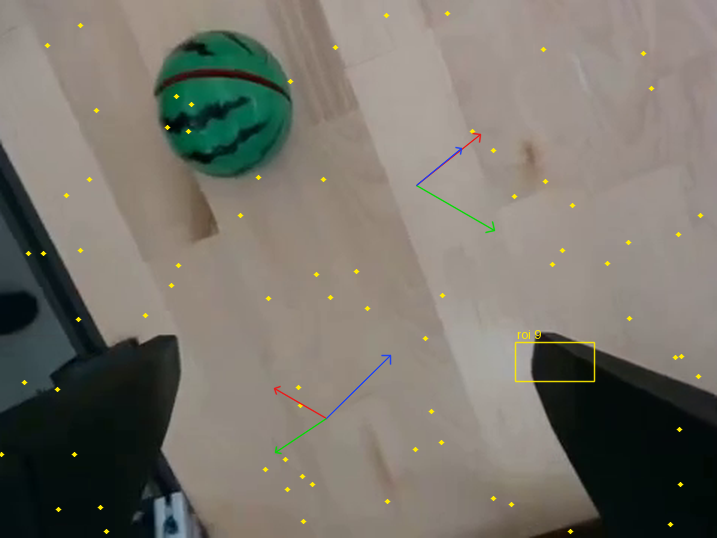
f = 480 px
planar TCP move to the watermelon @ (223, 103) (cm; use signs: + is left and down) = (4, -5)
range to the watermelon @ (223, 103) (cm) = 19
